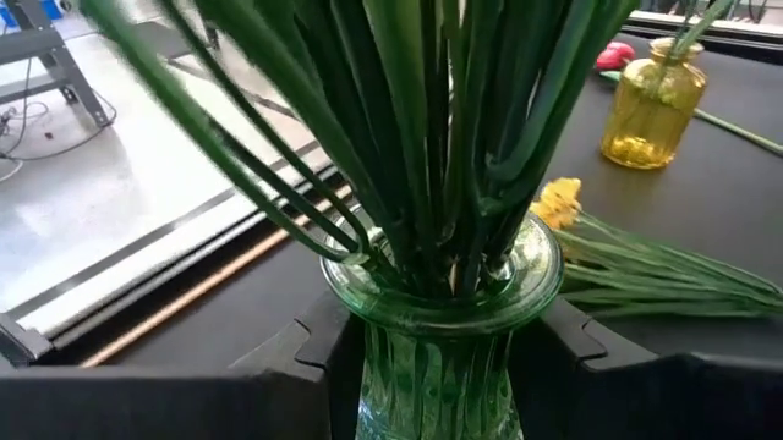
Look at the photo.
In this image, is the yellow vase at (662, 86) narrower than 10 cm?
yes

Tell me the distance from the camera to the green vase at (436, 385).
8.2 cm

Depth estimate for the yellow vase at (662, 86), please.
31.1 cm

